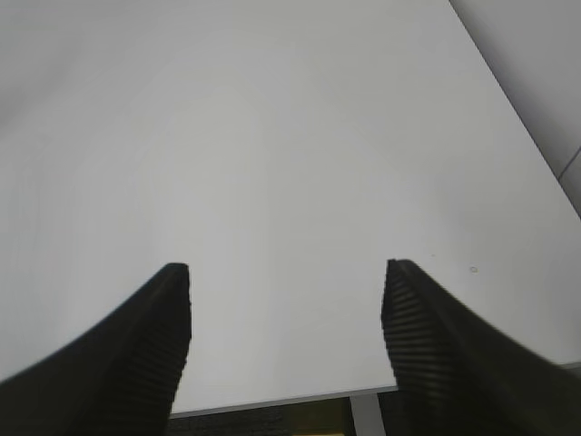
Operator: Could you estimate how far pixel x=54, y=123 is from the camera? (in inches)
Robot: 19.0 inches
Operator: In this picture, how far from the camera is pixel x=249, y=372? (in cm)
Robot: 33.1 centimeters
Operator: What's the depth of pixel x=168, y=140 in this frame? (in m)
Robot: 0.469 meters
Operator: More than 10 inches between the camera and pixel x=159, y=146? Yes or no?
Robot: Yes
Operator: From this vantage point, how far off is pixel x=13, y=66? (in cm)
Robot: 53.2 centimeters
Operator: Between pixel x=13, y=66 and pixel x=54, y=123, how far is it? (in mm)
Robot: 117 millimeters
